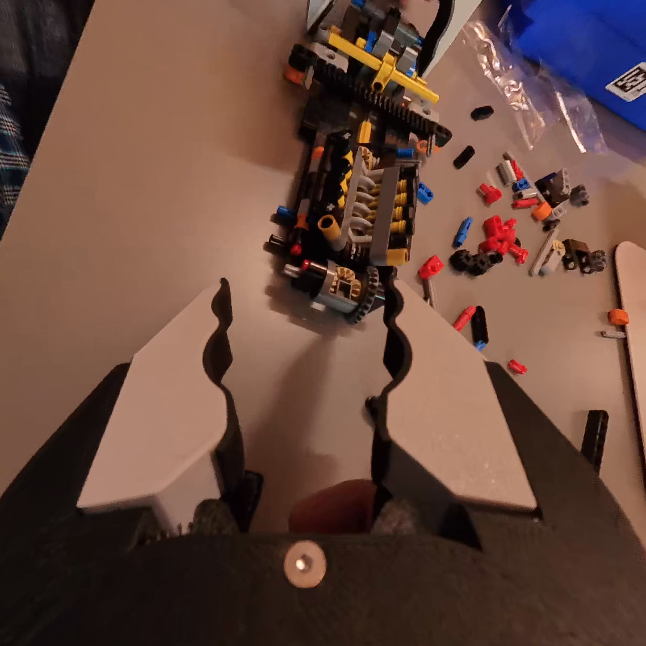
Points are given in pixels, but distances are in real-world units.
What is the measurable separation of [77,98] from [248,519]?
18.3 centimetres

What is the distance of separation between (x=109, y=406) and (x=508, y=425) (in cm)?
8.5

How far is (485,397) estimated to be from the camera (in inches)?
3.27

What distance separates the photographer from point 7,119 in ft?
0.657

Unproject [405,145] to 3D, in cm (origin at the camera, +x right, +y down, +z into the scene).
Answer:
(4.7, -10.3, 20.8)

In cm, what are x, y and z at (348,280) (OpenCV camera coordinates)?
(1.1, -1.8, 15.5)

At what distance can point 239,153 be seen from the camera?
0.567 feet

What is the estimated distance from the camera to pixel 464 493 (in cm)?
6.4

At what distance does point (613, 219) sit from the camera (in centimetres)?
32.9

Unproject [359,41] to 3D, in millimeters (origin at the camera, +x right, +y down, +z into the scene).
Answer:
(20, -156, 197)

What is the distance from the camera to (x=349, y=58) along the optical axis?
0.204 m

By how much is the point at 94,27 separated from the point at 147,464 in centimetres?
19.5

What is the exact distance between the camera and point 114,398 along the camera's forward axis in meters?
0.078

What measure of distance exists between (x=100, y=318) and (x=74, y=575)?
0.099 metres

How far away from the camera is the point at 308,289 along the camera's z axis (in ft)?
0.520

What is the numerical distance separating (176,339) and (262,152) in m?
0.123

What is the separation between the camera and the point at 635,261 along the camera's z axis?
320 mm
